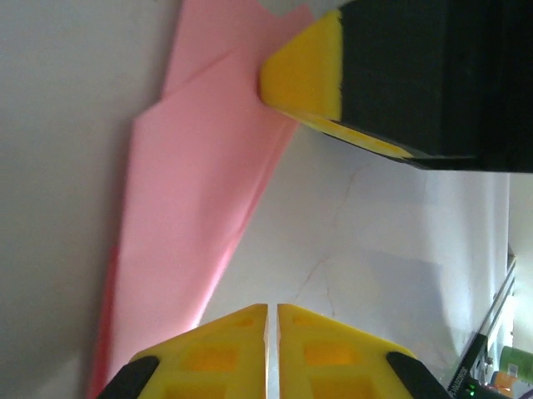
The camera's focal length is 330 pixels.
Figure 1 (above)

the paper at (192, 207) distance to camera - 114 mm
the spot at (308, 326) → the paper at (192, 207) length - 59 mm
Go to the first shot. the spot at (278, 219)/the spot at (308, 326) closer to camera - the spot at (308, 326)
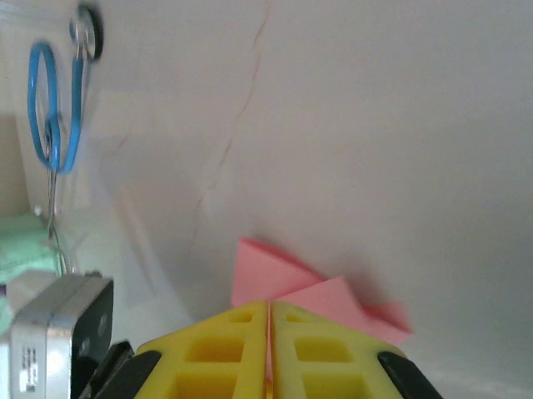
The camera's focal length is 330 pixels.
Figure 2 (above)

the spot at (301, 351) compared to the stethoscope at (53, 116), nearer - the spot at (301, 351)
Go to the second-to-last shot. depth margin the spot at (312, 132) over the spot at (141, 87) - 57 mm
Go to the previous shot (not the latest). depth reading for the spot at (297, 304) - 159 mm
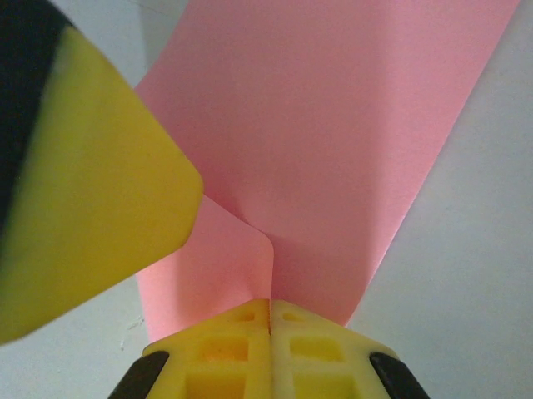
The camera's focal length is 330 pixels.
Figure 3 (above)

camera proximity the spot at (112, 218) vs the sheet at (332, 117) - the spot at (112, 218)
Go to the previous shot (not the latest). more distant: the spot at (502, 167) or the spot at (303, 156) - the spot at (303, 156)
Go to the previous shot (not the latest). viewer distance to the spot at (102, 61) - 276 mm
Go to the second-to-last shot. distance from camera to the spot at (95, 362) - 155 mm
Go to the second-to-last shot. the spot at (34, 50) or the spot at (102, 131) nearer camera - the spot at (102, 131)
